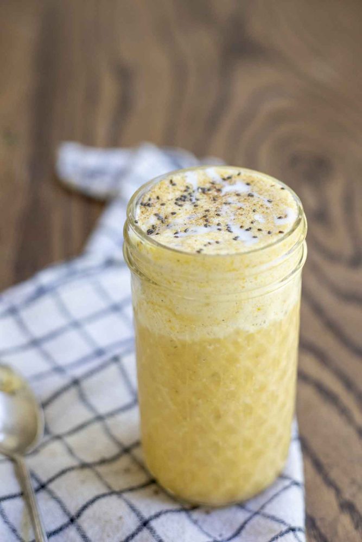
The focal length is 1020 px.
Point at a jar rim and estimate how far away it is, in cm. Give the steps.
Pixel: (212, 255)
Opposite edges: (127, 213), (303, 216)
Apparent size = sqrt((303 - 127)^2 + (216 - 213)^2) = 176 px
True size ≈ 6.8 cm
Depth = focal length * true size / apparent size = 1020 * 6.8 / 176 = 39.4 cm
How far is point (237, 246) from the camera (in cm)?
37.7
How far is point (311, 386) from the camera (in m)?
0.50
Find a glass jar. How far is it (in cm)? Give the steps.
Pixel: (216, 360)
Opposite edges: (216, 504), (237, 168)
Apparent size = sqrt((237 - 216)^2 + (504 - 168)^2) = 337 px
True size ≈ 13.4 cm
Depth = focal length * true size / apparent size = 1020 * 13.4 / 337 = 40.6 cm
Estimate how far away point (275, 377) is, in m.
0.42
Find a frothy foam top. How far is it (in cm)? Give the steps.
Pixel: (216, 210)
Opposite edges: (135, 211), (297, 209)
Apparent size = sqrt((297 - 135)^2 + (211 - 209)^2) = 162 px
True size ≈ 6.3 cm
Depth = focal length * true size / apparent size = 1020 * 6.3 / 162 = 39.7 cm
